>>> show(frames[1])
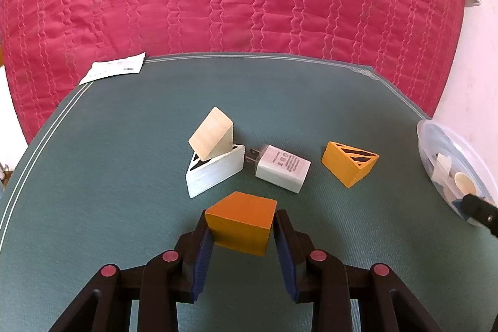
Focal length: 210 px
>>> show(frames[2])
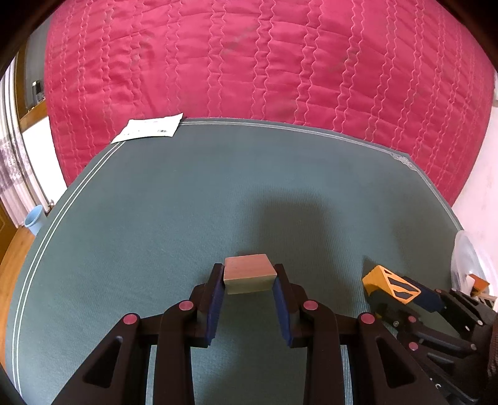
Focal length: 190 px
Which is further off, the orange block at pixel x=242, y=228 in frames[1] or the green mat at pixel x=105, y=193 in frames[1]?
green mat
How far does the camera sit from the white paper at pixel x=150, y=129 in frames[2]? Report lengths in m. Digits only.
0.327
